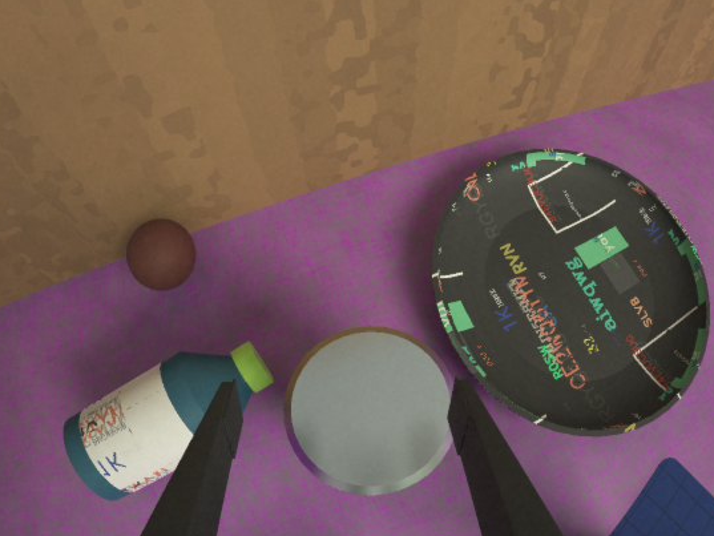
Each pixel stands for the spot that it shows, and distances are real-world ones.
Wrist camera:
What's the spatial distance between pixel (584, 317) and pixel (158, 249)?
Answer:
About 313 millimetres
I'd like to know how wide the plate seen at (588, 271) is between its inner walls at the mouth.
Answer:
About 226 millimetres
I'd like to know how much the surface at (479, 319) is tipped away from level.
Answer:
About 20 deg
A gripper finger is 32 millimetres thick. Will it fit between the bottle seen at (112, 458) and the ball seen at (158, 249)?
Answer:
Yes
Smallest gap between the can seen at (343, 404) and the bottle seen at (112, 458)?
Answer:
About 29 millimetres
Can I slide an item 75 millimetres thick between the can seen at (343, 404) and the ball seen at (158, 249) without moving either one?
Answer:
Yes
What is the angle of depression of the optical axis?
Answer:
About 63 deg
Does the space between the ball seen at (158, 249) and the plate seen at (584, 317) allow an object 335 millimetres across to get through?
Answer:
No
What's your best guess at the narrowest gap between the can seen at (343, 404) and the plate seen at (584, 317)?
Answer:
About 31 millimetres
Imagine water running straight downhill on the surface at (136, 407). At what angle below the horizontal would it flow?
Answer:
About 6 deg
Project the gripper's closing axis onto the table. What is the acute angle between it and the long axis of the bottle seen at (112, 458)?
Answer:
About 32 deg
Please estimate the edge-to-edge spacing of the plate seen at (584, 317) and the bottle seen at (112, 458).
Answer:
About 113 millimetres
